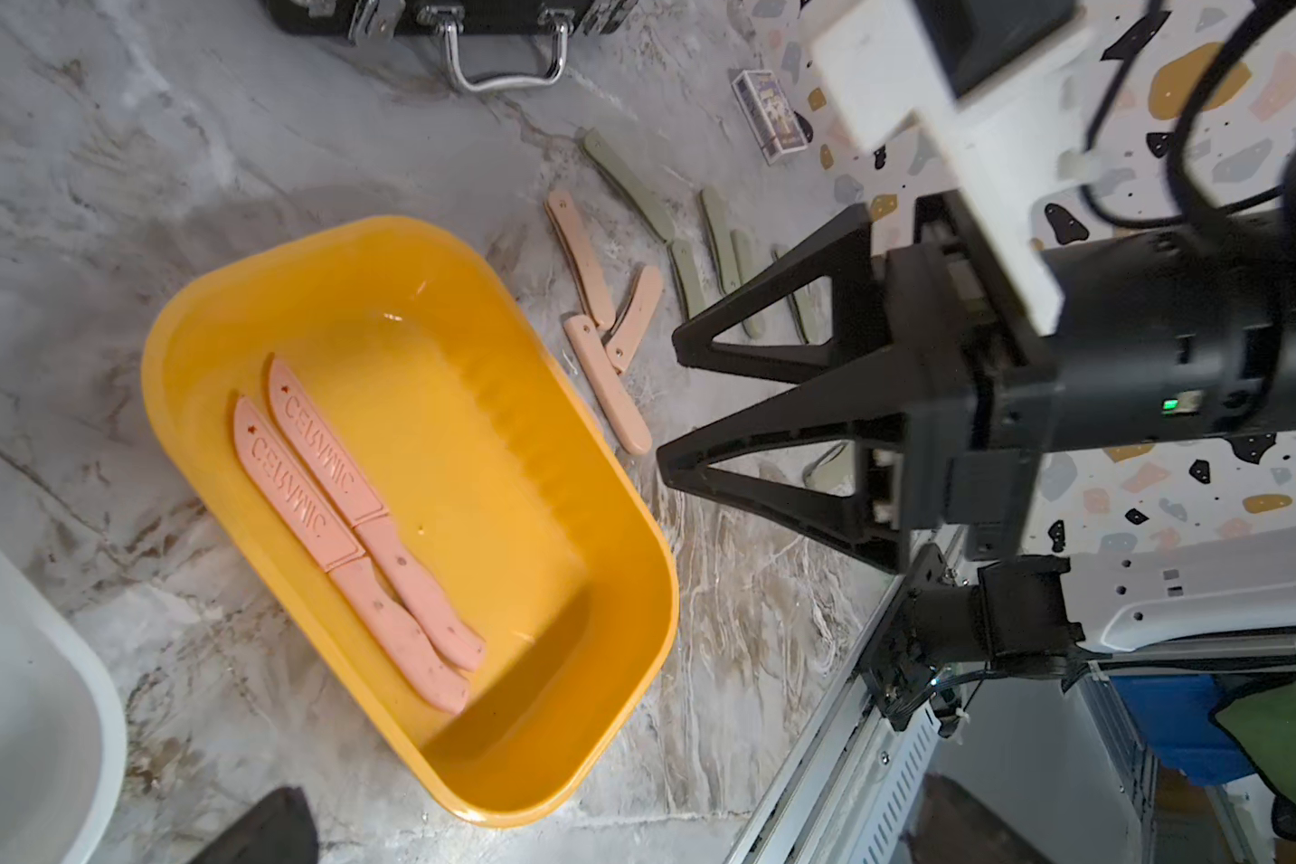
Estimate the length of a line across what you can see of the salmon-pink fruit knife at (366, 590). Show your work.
Actual size ≈ 16.5 cm
Edge pixels: (233, 414), (458, 712)
Size in the image = sqrt((458 - 233)^2 + (712 - 414)^2) = 373 px
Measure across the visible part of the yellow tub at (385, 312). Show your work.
Actual size ≈ 24.2 cm
Edge pixels: (251, 258), (612, 736)
Size in the image = sqrt((612 - 251)^2 + (736 - 258)^2) = 599 px
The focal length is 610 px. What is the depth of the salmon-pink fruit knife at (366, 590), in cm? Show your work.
Depth = focal length * actual size / size in the image = 610 * 16.5 / 373 = 27.0 cm
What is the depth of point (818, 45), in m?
0.12
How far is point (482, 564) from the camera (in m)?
0.33
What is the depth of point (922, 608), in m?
0.55
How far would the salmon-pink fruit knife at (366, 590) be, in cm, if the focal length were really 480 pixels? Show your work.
Depth = focal length * actual size / size in the image = 480 * 16.5 / 373 = 21.2 cm
